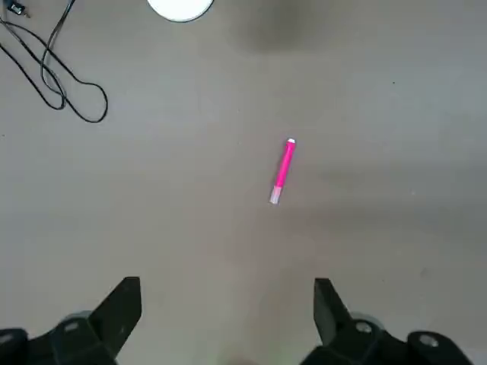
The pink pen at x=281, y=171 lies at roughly 59 cm from the camera.
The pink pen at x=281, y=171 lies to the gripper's right.
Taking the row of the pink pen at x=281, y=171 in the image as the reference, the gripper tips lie below it.
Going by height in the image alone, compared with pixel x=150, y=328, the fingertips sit higher.
